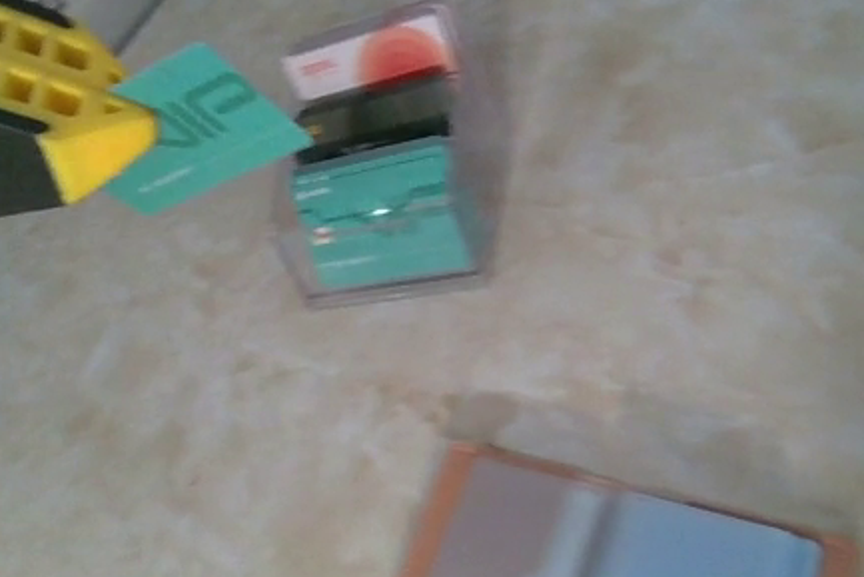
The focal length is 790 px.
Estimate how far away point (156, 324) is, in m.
0.471
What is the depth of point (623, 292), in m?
0.344
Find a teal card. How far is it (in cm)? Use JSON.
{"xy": [222, 128], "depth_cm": 26.4}
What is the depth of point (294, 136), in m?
0.268
